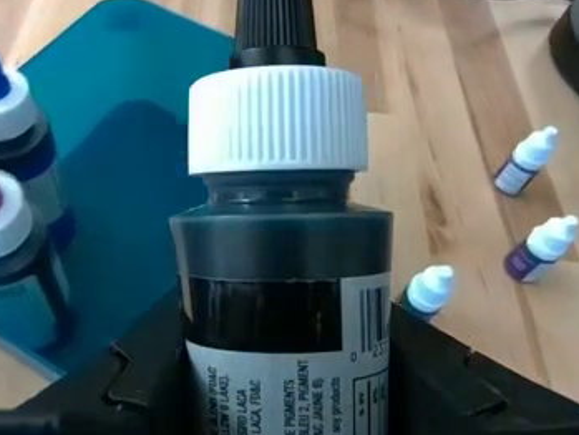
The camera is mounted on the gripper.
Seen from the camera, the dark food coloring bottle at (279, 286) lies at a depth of 6.9cm.
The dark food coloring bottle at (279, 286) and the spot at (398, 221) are 25.4cm apart.
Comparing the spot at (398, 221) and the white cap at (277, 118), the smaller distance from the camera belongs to the white cap at (277, 118).
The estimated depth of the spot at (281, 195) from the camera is 7.4cm.
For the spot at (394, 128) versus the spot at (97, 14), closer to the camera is the spot at (97, 14).
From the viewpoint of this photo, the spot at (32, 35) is 34.8cm away.
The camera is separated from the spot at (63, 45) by 26.1cm.
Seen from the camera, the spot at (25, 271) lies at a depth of 17.8cm.
